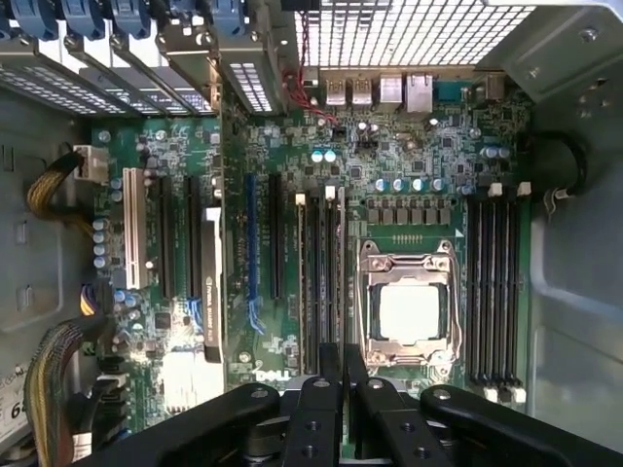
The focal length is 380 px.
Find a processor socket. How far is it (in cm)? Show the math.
Location: (407, 302)
Edges: (408, 254), (410, 364)
Size in pixels = sqrt((410 - 408)^2 + (364 - 254)^2) = 110 px
Physical size ≈ 8.1 cm
Distance from the camera = focal length * physical size / size in pixels = 380 * 8.1 / 110 = 28.0 cm
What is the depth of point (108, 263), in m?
0.280
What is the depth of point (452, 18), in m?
0.175
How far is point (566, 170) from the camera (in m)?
0.242
